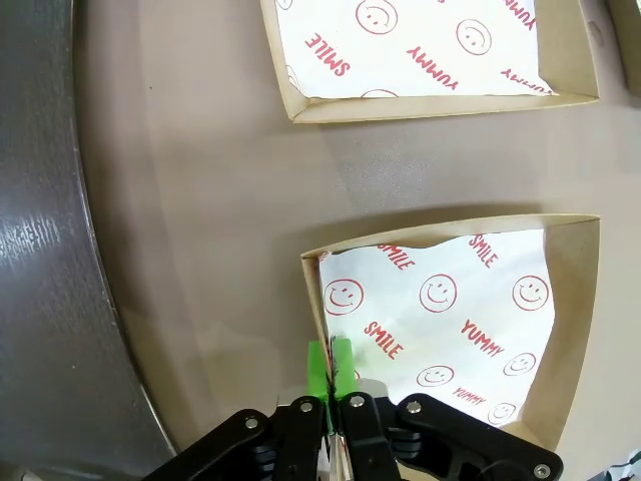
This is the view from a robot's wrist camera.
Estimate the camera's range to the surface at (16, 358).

Its depth is about 6.0 in.

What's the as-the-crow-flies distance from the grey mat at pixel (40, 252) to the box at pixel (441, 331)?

Around 7.7 in, point to point.

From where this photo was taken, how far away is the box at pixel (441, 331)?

The box at pixel (441, 331) sits about 6.1 in away.

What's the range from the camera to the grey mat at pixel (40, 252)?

It's roughly 5.5 in from the lens.

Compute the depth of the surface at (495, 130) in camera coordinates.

It's roughly 5.6 in from the lens.

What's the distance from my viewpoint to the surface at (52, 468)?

Around 6.9 in.

